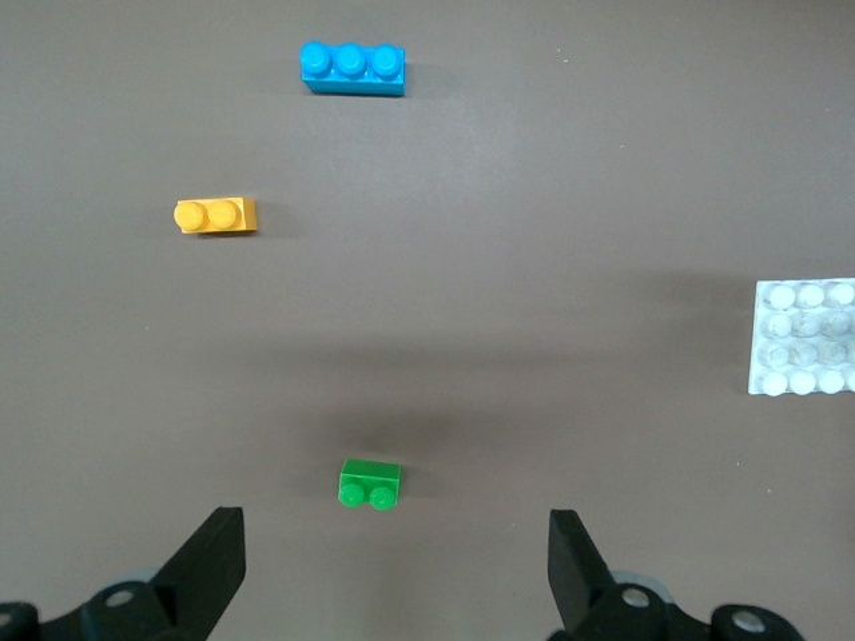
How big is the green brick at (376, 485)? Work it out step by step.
Physical span ≈ 6.4 cm
Opposite edges: (339, 481), (399, 488)
Apparent span = √((399 − 339)² + (488 − 481)²) = 60 px
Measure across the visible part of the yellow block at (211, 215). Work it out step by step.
Physical span ≈ 7.3 cm
Opposite edges: (174, 218), (254, 213)
Apparent span = √((254 − 174)² + (218 − 213)²) = 80 px
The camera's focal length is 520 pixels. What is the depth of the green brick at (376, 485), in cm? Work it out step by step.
Distance = focal length × physical span ÷ apparent span = 520 × 6.4 ÷ 60 = 55.5 cm
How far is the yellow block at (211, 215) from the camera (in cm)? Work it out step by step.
Distance = focal length × physical span ÷ apparent span = 520 × 7.3 ÷ 80 = 47.5 cm
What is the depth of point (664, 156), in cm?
53.1
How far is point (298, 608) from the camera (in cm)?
61.7
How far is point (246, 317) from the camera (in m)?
0.550
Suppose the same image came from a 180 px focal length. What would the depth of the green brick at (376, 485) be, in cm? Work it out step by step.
Distance = focal length × physical span ÷ apparent span = 180 × 6.4 ÷ 60 = 19.2 cm
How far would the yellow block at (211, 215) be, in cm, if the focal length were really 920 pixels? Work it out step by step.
Distance = focal length × physical span ÷ apparent span = 920 × 7.3 ÷ 80 = 84.0 cm
